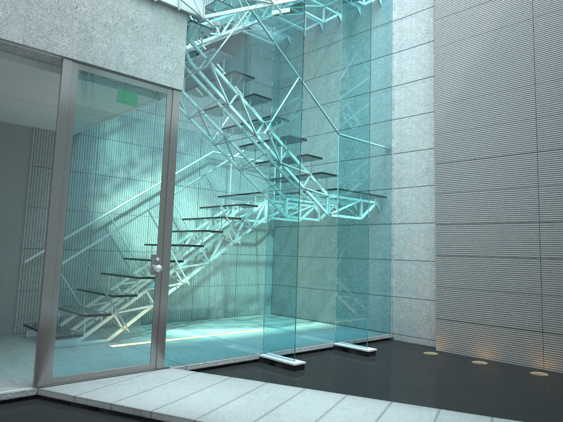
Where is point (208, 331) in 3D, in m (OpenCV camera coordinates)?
(-0.56, 0.93, 3.82)

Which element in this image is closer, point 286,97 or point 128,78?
point 128,78

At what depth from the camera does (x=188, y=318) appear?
3.70 meters

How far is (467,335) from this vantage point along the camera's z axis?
4.66m

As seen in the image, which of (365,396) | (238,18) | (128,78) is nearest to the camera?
(365,396)

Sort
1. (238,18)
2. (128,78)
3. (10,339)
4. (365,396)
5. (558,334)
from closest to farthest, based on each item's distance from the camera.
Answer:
(365,396)
(128,78)
(238,18)
(558,334)
(10,339)

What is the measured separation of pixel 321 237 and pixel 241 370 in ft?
4.99

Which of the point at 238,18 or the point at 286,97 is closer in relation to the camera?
the point at 238,18

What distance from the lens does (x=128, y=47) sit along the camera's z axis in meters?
3.42

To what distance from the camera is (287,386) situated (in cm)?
318

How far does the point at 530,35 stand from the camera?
4.44m

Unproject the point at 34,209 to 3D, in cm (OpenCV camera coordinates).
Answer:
(-243, -2, 483)

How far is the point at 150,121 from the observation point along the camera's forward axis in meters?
3.55

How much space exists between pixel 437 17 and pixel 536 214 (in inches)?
91.6

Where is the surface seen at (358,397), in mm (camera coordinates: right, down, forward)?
(460, 1113, 2972)

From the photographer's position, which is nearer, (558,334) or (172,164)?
(172,164)

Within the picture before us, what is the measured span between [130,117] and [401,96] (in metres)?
3.34

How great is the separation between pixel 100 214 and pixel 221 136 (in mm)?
1188

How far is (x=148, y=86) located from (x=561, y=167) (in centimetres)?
345

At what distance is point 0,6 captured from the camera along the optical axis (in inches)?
113

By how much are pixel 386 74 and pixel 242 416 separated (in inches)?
169

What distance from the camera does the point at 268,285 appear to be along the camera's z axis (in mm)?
4201

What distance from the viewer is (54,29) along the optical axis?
3.07m
